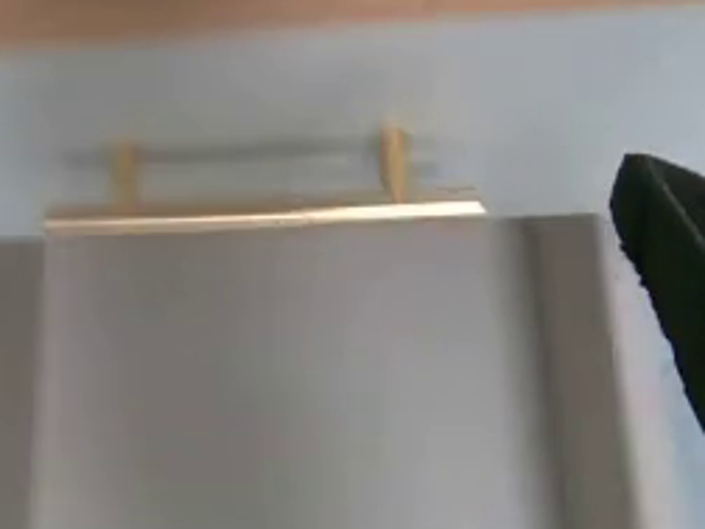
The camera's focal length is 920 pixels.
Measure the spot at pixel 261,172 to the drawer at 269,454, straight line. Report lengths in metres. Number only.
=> 0.283
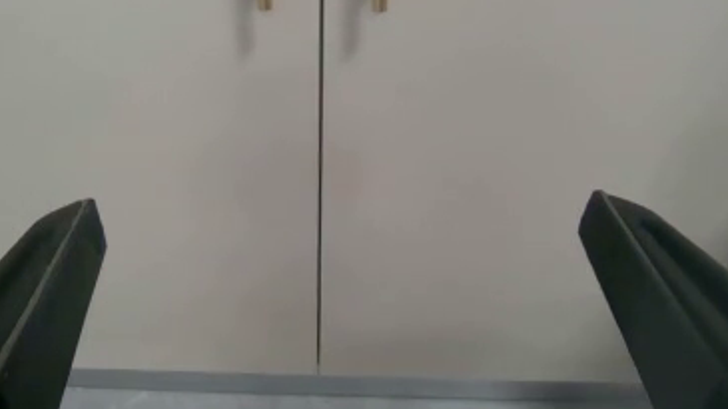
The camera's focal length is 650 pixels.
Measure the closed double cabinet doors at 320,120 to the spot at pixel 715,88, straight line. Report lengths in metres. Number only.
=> 0.319
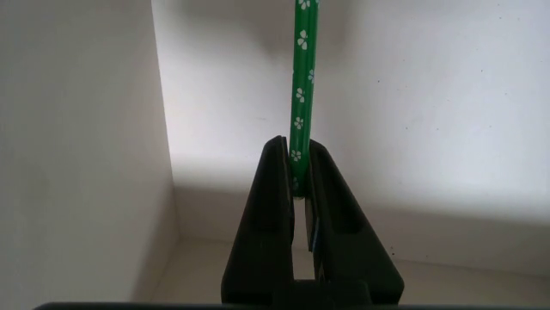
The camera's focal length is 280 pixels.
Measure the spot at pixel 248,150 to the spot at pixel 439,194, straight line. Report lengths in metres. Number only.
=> 0.141
